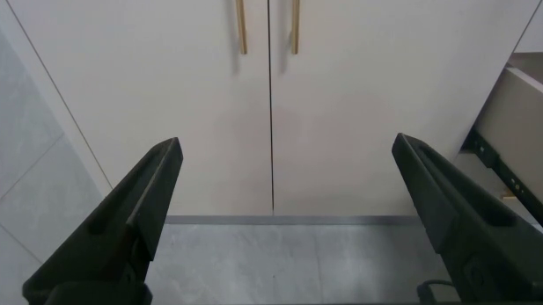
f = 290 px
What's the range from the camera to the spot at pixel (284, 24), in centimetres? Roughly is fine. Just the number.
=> 44
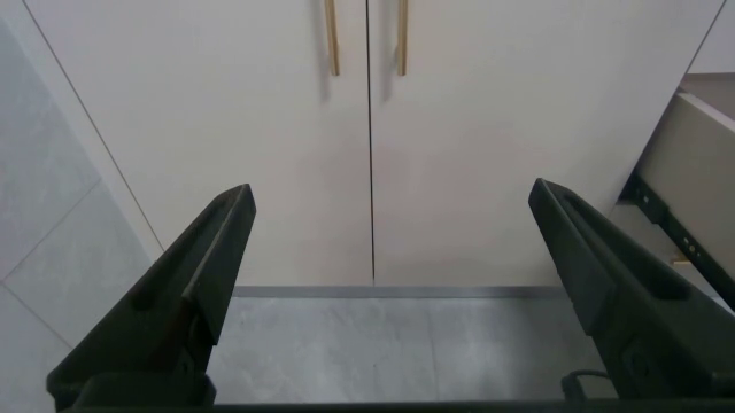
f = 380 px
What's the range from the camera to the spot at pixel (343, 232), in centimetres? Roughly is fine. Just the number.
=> 64
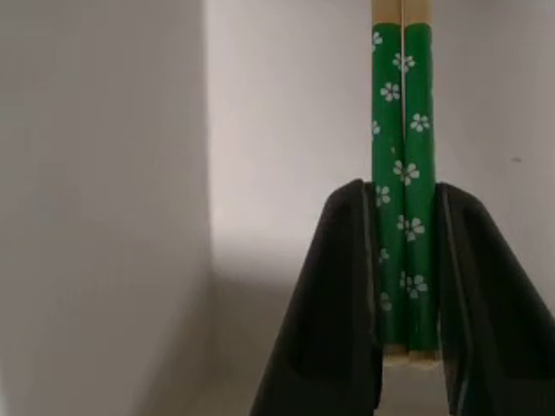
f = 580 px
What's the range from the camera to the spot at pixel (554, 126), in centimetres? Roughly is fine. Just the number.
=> 22
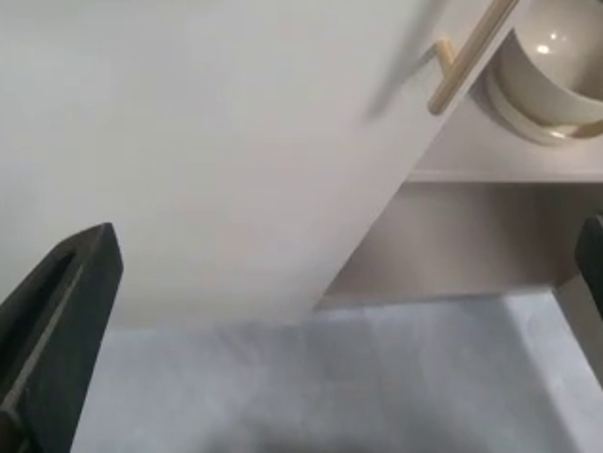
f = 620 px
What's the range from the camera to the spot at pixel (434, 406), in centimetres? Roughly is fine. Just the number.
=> 86
